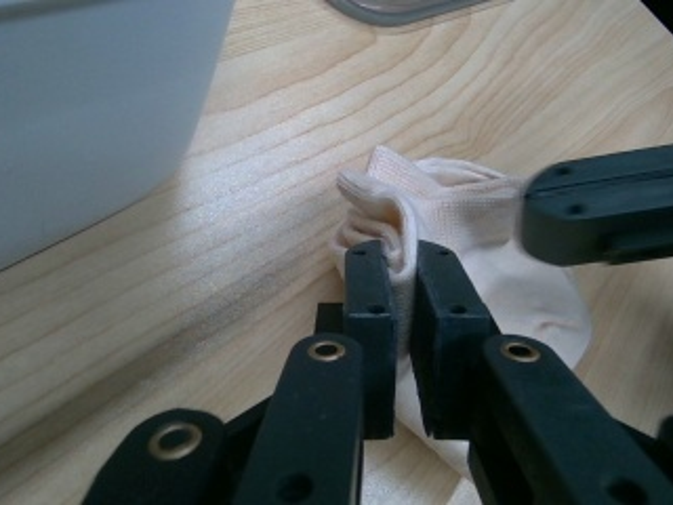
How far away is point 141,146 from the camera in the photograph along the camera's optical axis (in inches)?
4.07

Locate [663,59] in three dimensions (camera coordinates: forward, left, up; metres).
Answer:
(0.358, -0.265, 0.156)

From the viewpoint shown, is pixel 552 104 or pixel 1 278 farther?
pixel 552 104

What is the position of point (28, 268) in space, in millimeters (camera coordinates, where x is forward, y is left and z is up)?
(113, 75, -4)

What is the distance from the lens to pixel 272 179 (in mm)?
153

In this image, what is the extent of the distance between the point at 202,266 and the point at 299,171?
1.95 inches

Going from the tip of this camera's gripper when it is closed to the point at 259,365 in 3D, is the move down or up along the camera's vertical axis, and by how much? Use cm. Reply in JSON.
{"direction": "down", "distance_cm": 2.3}

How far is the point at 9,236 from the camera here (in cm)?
9.7

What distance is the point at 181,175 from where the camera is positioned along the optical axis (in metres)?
0.140

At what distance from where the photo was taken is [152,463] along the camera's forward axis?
0.174ft

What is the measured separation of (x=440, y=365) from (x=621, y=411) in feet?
0.465

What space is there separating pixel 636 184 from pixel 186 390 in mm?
119

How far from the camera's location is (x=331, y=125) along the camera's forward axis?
175mm

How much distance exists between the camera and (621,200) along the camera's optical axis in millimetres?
101

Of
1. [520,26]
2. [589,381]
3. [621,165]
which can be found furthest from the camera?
[520,26]

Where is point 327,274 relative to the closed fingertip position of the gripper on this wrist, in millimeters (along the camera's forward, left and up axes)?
(32, 16, 1)

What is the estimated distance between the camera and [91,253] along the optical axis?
0.394 feet

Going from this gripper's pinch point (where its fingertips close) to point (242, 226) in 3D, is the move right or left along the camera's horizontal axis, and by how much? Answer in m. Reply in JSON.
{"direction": "left", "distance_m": 0.042}

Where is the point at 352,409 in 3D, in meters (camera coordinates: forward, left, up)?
(0.057, -0.002, -0.020)

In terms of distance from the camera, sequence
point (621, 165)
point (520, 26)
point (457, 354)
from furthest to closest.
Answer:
point (520, 26), point (621, 165), point (457, 354)

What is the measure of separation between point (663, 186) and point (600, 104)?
211 millimetres

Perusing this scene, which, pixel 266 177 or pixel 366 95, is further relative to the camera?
pixel 366 95

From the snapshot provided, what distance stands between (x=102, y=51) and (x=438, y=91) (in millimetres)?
172

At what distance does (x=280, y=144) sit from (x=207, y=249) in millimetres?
50

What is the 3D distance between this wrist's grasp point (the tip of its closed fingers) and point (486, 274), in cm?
4.9

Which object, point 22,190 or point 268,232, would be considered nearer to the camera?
point 22,190

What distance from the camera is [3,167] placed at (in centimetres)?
7.7
